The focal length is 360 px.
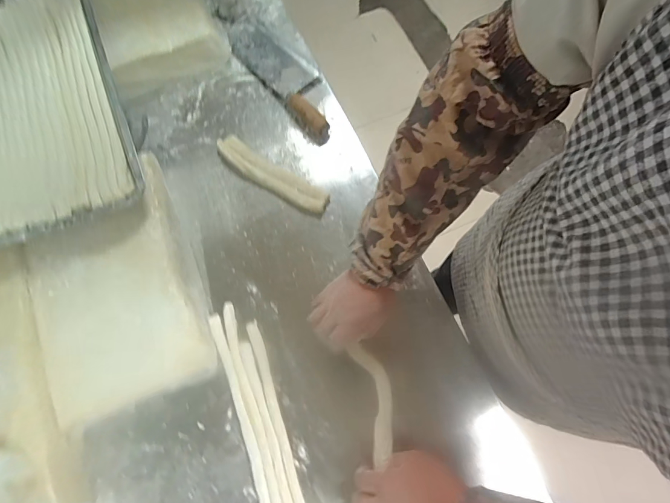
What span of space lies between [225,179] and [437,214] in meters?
0.400

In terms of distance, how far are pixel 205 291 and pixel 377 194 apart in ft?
1.006

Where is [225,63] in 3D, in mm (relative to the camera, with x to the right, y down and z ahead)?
(-220, -374, 723)

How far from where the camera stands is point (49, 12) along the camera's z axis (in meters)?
0.623

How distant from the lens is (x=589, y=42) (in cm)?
23.7

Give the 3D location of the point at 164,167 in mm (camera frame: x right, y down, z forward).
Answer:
(-303, -149, 642)

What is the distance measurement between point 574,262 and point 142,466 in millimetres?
582

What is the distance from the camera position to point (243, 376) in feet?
1.765

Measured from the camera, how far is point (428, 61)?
72.02 inches

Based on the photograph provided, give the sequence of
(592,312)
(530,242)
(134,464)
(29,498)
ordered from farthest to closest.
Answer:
(134,464) → (29,498) → (530,242) → (592,312)

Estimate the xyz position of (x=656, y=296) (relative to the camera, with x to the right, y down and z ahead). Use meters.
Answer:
(0.174, 0.024, 0.195)

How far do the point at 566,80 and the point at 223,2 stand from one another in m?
0.778

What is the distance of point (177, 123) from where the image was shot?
26.97 inches

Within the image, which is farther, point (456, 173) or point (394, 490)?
point (394, 490)

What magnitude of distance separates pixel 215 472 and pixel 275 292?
262 mm

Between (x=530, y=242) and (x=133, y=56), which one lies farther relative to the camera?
(x=133, y=56)

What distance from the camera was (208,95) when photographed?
0.719 m

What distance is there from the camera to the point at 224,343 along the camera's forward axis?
21.57 inches

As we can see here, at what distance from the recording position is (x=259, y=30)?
0.760m

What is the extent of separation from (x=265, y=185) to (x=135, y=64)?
32.6 cm

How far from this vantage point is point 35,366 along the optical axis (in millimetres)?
482

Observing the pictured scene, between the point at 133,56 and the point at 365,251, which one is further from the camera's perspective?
the point at 133,56

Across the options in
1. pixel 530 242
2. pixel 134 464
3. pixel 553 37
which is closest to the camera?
pixel 553 37
